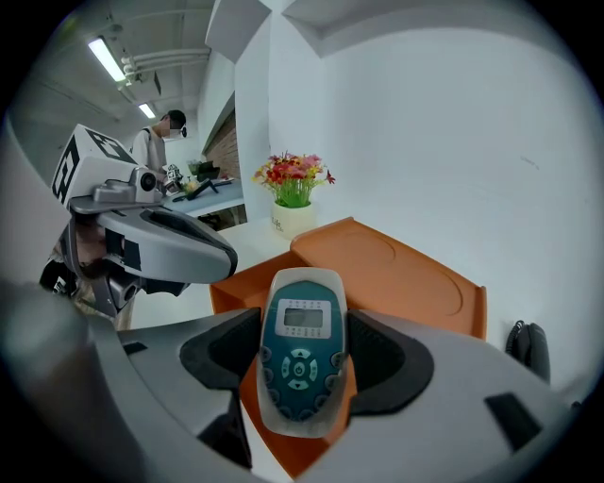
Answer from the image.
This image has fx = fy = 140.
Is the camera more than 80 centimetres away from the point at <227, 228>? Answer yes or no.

no

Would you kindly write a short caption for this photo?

A gripper holds a handheld device above an open orange box in a white-walled room.

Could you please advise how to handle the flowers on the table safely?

Hold them by their pot and keep it upright, without squeezing the petals.

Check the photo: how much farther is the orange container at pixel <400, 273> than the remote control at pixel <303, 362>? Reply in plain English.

I'd say 8.9 centimetres.

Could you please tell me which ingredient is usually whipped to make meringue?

Egg whites, with sugar

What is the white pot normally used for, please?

Holding plants or flowers

